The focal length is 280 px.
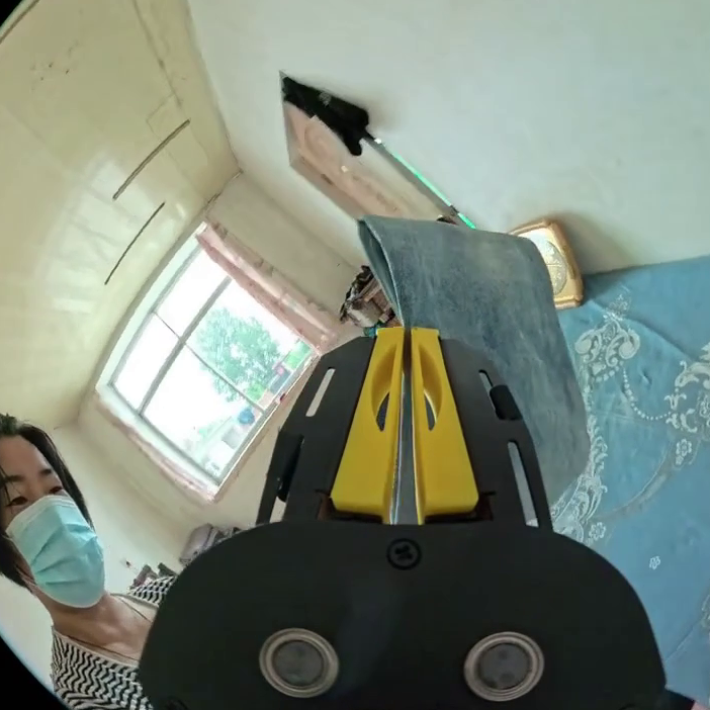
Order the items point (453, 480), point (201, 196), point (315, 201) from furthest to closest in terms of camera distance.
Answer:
point (201, 196) > point (315, 201) > point (453, 480)

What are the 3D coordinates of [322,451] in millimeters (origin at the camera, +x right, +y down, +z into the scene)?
(-9, 25, 73)

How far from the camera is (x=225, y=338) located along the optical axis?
3.01 meters

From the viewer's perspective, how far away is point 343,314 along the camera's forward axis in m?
2.37

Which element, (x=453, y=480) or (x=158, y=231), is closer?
(x=453, y=480)

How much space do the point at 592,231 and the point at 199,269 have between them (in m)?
3.46

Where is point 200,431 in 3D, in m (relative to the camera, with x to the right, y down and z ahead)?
(-1.826, 0.891, 3.086)

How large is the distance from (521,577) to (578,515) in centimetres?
55.2

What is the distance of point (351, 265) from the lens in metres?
2.72

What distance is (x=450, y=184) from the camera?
2.900ft

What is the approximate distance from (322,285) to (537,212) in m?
2.23

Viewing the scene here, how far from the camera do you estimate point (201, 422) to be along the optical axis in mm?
3083

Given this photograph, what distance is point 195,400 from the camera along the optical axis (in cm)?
306.4

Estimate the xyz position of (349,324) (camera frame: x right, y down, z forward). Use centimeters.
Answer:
(-5.8, -29.2, 271.4)

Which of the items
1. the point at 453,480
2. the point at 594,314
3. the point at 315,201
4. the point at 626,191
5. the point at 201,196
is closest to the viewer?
the point at 453,480

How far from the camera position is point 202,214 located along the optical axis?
2665 mm

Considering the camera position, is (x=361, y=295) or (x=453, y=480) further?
(x=361, y=295)

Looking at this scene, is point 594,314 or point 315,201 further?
point 315,201

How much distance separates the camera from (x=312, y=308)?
268.4cm

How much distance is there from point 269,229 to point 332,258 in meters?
0.73

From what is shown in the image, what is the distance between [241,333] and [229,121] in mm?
2042

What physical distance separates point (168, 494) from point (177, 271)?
8.645 feet

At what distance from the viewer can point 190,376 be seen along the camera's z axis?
3048 mm
